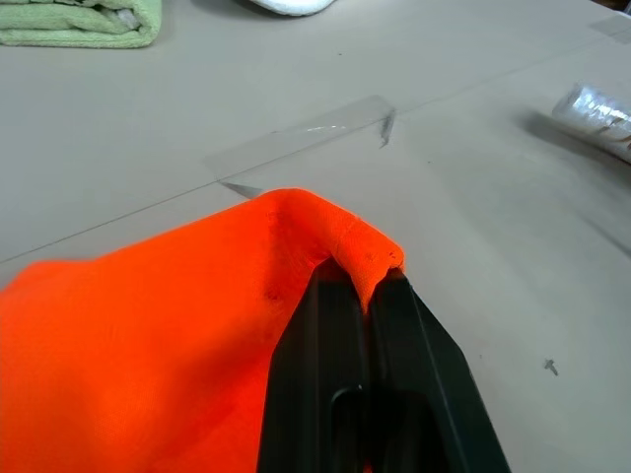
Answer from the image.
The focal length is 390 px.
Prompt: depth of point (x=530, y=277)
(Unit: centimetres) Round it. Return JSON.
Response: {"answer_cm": 23}

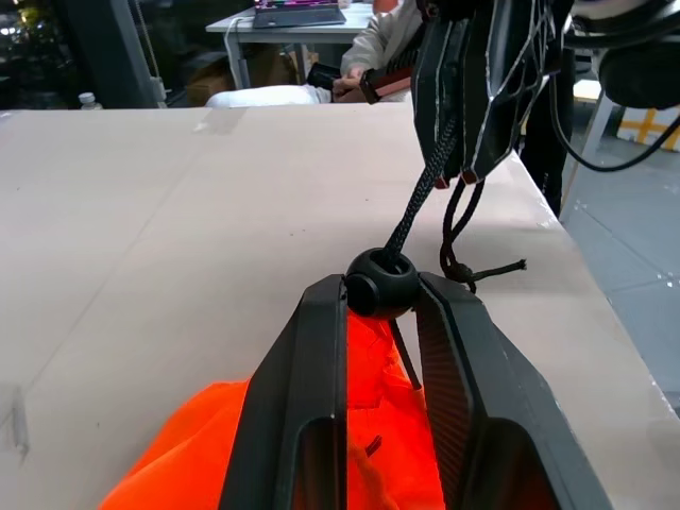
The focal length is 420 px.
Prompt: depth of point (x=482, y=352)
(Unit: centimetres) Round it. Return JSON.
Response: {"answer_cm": 7}

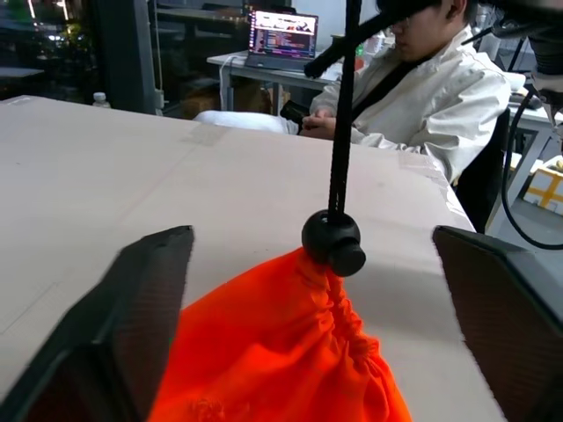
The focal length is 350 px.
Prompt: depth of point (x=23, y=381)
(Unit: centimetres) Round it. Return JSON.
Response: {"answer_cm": 5}

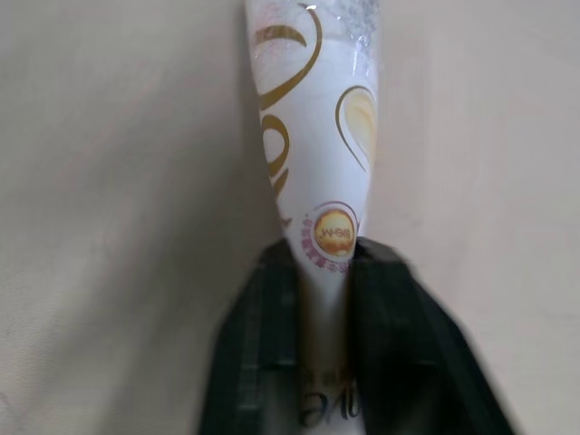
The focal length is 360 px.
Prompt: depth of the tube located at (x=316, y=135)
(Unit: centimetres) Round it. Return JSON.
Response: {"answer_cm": 8}

